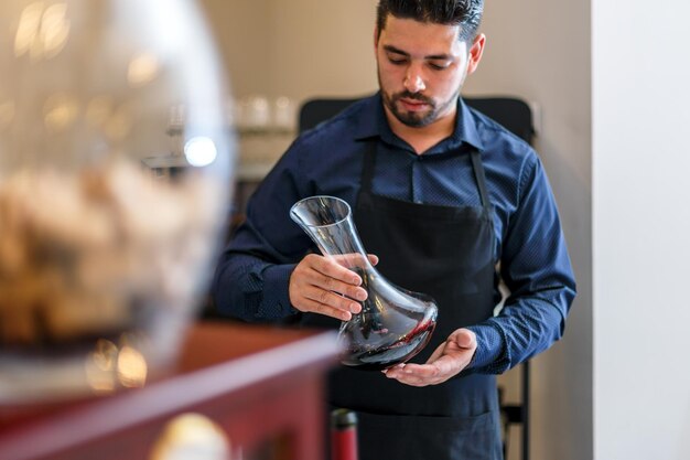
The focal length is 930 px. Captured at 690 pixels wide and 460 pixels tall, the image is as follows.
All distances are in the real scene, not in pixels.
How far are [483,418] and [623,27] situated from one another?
41.4 inches

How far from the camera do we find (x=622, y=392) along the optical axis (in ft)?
7.47

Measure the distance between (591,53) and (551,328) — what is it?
0.83 m

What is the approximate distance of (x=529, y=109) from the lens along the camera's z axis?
223cm

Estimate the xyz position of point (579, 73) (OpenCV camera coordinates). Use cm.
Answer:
(58, -39, 230)

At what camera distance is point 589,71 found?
2.27 metres

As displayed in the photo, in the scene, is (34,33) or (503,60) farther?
(503,60)

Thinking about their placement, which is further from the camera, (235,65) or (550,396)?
(235,65)

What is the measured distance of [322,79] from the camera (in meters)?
3.28

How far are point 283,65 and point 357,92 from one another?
0.66 meters

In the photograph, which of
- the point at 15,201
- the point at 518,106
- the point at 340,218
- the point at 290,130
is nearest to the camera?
the point at 15,201

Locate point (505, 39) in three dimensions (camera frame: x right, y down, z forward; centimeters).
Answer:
(43, -51, 249)

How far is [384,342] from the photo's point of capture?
135 cm

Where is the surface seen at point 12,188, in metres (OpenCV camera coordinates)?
(-0.13, -0.02, 0.36)

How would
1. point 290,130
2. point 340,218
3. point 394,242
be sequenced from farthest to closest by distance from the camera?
point 290,130
point 394,242
point 340,218

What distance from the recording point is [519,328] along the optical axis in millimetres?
1685

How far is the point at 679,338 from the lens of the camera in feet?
7.41

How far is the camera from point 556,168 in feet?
7.77

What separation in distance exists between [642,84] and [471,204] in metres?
0.74

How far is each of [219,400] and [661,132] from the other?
6.81ft

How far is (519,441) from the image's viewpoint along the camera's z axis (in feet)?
8.47

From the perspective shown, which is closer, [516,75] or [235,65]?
[516,75]

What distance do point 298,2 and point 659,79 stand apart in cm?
165
